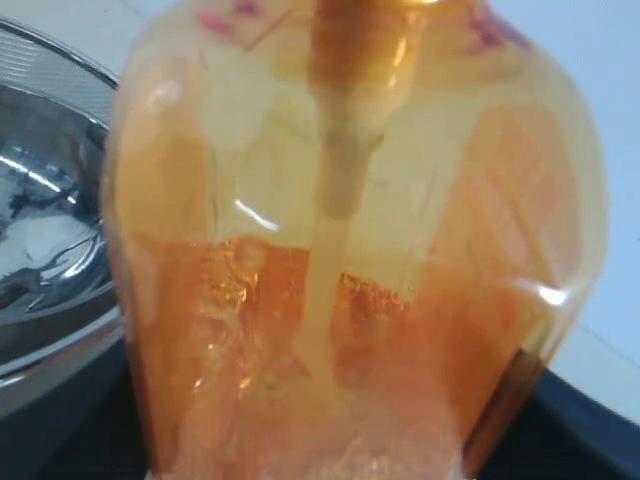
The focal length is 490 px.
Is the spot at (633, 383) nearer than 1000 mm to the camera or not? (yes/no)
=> yes
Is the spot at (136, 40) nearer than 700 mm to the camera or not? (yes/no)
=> yes
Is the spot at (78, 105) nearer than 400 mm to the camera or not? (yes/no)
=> yes
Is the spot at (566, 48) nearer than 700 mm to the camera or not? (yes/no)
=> yes
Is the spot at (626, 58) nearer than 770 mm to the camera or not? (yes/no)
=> yes
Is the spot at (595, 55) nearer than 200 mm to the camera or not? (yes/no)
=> no
